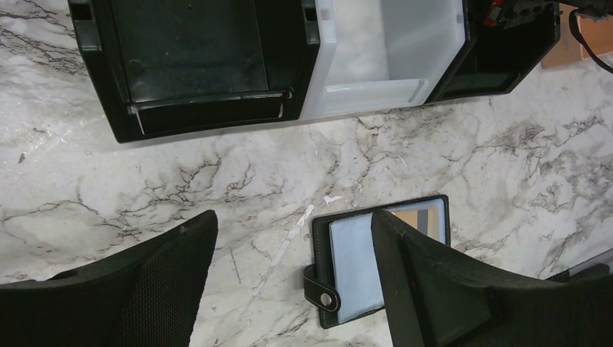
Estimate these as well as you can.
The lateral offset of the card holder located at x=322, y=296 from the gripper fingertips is 1.8 centimeters to the right.
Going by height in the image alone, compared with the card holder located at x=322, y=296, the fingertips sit higher.
